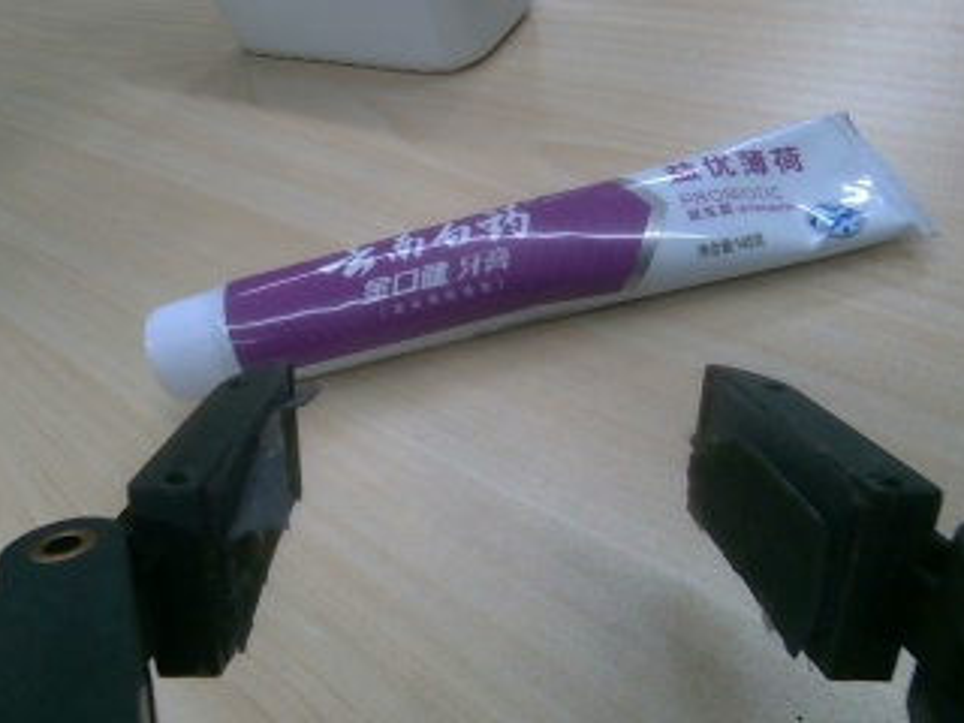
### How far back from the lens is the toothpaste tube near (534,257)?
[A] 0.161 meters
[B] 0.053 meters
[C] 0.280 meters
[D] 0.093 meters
[A] 0.161 meters

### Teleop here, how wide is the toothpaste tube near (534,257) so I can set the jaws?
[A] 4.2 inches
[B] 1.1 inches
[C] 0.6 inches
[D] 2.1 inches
[B] 1.1 inches

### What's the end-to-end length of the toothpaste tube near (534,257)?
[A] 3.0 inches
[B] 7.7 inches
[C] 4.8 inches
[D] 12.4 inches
[B] 7.7 inches

